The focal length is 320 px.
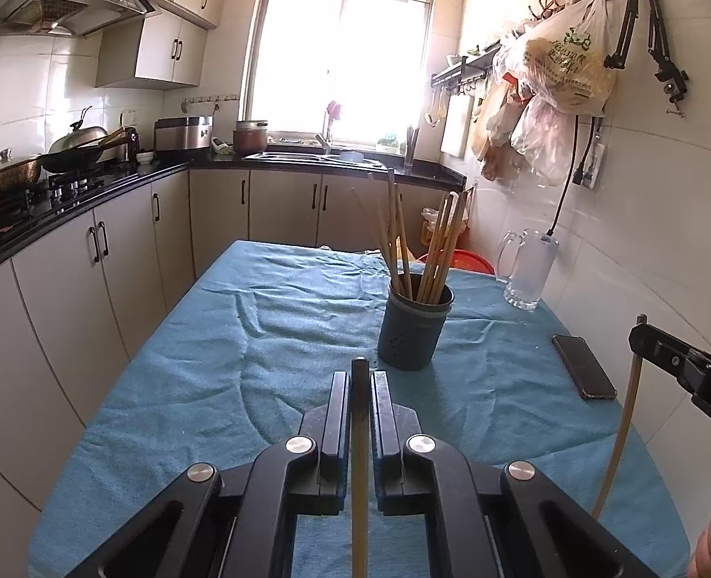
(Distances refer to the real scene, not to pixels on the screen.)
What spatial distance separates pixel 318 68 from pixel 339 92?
0.747 ft

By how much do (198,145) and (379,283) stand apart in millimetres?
1429

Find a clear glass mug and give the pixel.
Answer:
(528, 272)

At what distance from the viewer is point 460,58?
122.7cm

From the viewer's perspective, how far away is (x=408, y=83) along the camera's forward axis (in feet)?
5.905

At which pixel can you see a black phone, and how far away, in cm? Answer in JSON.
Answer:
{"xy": [584, 366], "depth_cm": 42.5}

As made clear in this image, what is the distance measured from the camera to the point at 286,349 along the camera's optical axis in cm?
40.1

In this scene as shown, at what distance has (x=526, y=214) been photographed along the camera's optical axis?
36.34 inches

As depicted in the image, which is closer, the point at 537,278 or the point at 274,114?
the point at 537,278

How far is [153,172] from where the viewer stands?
3.849 ft

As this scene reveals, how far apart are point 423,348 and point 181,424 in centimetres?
29.0

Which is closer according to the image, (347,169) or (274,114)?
(347,169)

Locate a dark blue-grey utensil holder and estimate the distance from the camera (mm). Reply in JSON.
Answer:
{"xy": [413, 327], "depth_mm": 366}

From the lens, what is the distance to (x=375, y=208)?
157.2 centimetres

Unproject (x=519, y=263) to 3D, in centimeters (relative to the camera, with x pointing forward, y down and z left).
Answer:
(59.4, -5.4, -33.3)

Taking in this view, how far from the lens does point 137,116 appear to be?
1.466 meters

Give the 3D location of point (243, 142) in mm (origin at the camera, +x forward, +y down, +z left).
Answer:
(1710, -885, 674)

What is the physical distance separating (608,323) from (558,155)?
457 mm

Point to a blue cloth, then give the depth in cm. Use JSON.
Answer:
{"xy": [269, 346], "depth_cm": 40.0}

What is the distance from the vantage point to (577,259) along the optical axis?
2.179 feet

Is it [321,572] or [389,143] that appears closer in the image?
[321,572]
